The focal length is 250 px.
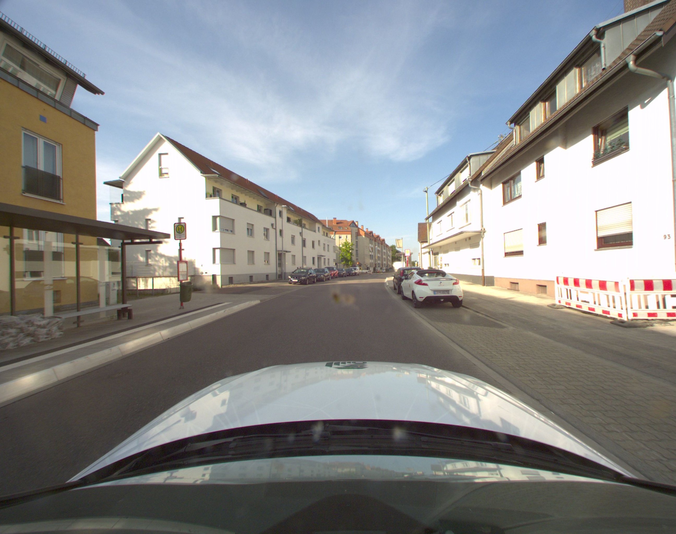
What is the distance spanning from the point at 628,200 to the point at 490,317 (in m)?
5.18

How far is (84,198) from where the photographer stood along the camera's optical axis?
10335 mm

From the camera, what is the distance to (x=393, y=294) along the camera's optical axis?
44.6 feet

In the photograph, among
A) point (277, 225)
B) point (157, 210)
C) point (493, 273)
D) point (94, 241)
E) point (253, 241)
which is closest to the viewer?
point (94, 241)

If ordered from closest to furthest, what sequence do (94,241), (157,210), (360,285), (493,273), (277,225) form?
(94,241)
(493,273)
(360,285)
(157,210)
(277,225)

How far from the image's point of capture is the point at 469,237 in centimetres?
1738

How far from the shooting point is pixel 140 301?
11.6 m

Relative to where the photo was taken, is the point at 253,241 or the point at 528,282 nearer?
the point at 528,282

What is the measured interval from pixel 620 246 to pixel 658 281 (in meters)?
2.41

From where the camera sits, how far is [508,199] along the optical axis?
14.0m

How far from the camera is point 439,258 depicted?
2387 cm

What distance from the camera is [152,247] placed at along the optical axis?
22.2 m

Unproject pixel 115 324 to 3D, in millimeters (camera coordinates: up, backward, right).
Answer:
(-1523, -6580, -5901)

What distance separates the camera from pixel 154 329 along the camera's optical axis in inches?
228

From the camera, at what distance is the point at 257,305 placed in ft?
34.2

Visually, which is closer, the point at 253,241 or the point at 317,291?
the point at 317,291

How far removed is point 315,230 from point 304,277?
2289 cm

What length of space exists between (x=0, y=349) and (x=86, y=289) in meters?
7.15

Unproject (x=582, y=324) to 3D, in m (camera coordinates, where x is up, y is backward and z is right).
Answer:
(-1.40, -6.11, 5.78)

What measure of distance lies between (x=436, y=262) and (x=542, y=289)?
15.1m

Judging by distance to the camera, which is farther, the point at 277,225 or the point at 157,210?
the point at 277,225

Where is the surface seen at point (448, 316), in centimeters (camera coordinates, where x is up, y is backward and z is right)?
(-150, -747, 312)

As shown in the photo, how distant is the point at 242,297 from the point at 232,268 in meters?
11.5
